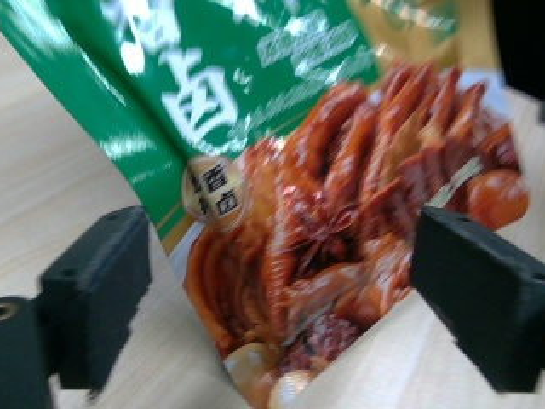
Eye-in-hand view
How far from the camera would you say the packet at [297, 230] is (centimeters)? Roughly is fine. Looks like 13 centimeters.
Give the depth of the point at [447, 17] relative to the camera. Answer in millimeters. I'd say 148 millimeters.
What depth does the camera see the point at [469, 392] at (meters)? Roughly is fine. About 0.16 meters from the camera.
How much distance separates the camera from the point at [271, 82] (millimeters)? Its depth is about 119 millimeters.
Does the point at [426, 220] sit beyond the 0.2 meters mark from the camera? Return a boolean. false
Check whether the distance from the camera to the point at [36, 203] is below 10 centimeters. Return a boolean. false
